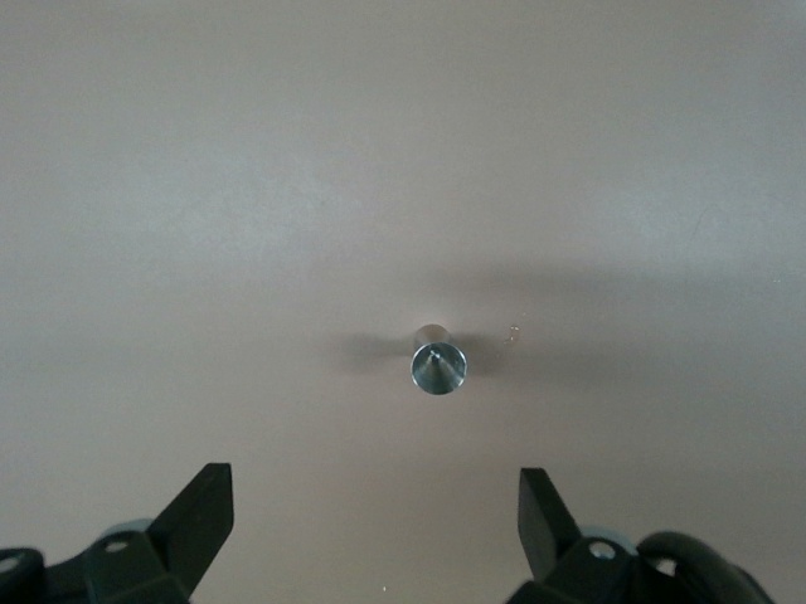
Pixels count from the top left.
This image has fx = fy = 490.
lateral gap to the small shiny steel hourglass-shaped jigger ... 0.04 metres to the right
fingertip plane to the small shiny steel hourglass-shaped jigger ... 0.26 metres
